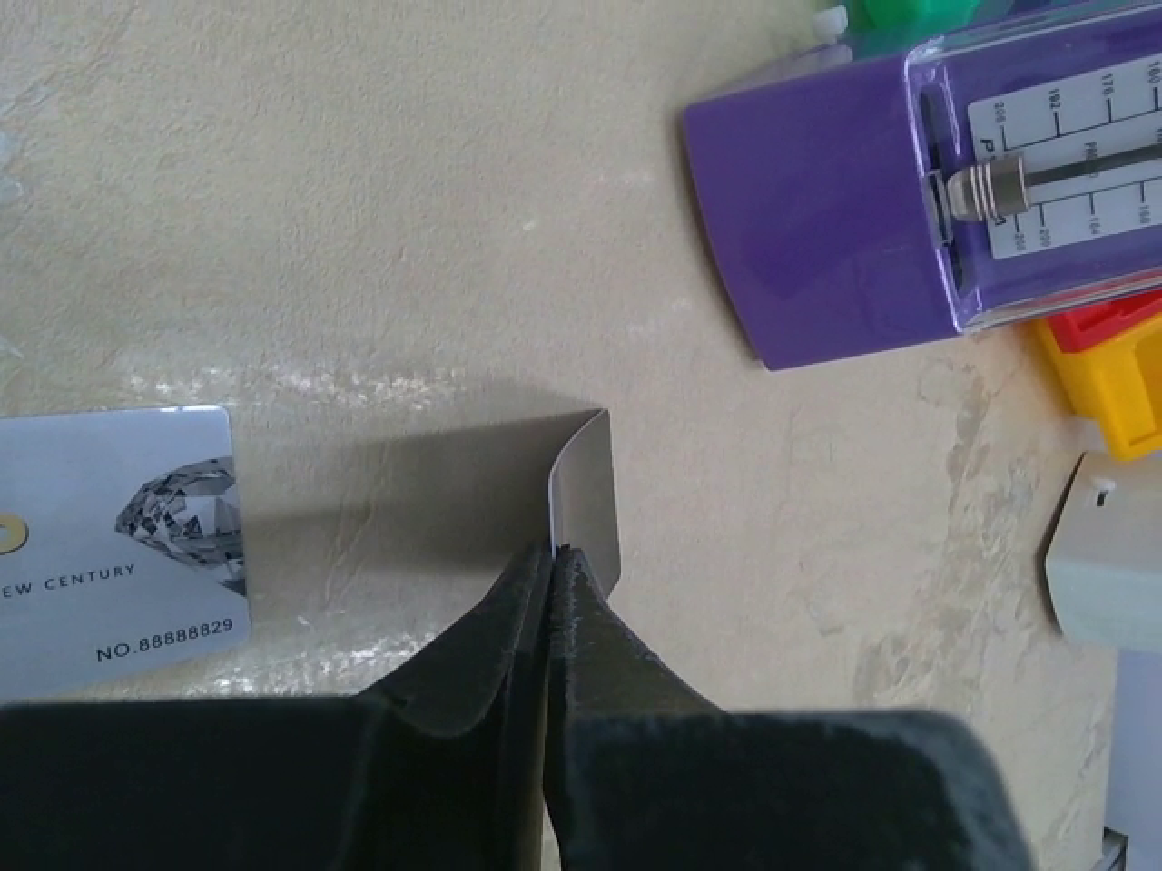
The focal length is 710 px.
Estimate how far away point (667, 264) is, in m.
0.224
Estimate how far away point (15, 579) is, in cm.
13.0
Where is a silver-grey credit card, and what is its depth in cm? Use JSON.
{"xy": [122, 563], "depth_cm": 14.0}
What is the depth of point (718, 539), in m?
0.250
